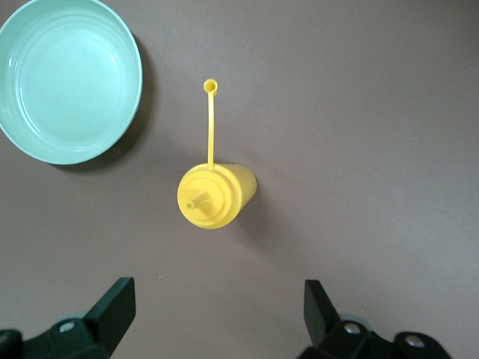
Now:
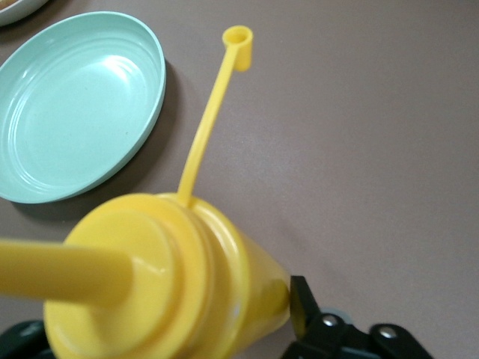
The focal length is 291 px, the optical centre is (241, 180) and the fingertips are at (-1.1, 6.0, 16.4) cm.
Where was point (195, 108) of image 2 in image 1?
[165, 71]
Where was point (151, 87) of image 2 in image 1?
[127, 59]
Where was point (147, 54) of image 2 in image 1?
[113, 29]
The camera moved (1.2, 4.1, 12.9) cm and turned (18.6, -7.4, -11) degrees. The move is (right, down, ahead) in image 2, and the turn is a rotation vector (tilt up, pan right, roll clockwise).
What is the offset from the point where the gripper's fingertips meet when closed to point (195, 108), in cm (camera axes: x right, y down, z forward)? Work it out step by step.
Match in image 1: (165, 71)
Lens distortion: small
With the camera's turn undone = (165, 71) rotated by (-18.6, 7.4, 11) degrees = (219, 163)
Parallax in y = 163 − 108 = 55 px
Pixels from centre = 163 − 180 = -17 px
Depth = (focal length × move down − pixels from centre × move ahead) / parallax = (291 × 4.1 − (-17) × 12.9) / 55 = (1193.1 − (-219.3)) / 55 = 1412.4 / 55 = 25.7 cm
Right of the camera = (x − centre x) × depth / focal length = (195 − 241) × 25.7 / 291 = -4.1 cm
Down from the camera = (y − centre y) × depth / focal length = (108 − 180) × 25.7 / 291 = -6.4 cm
From the fingertips = (right, down, depth) − fingertips = (-4.1, -6.4, 25.7) − (-1.1, 6.0, 16.4) = (-3.0, -12.4, 9.3) cm
Would closing now pinch that exact spot? no
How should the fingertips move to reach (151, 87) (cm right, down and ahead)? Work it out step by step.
Match in image 1: (127, 59)
Lens distortion: small
With the camera's turn undone = (127, 59) rotated by (-18.6, 7.4, 11) degrees = (189, 148)
Parallax in y = 148 − 87 = 61 px
Pixels from centre = 148 − 180 = -32 px
Depth = (focal length × move down − pixels from centre × move ahead) / parallax = (291 × 4.1 − (-32) × 12.9) / 61 = (1193.1 − (-412.8)) / 61 = 1605.9 / 61 = 26.3 cm
Right of the camera = (x − centre x) × depth / focal length = (151 − 241) × 26.3 / 291 = -8.1 cm
Down from the camera = (y − centre y) × depth / focal length = (87 − 180) × 26.3 / 291 = -8.4 cm
From the fingertips = (right, down, depth) − fingertips = (-8.1, -8.4, 26.3) − (-1.1, 6.0, 16.4) = (-7.0, -14.4, 9.9) cm
Would closing now pinch that exact spot? no
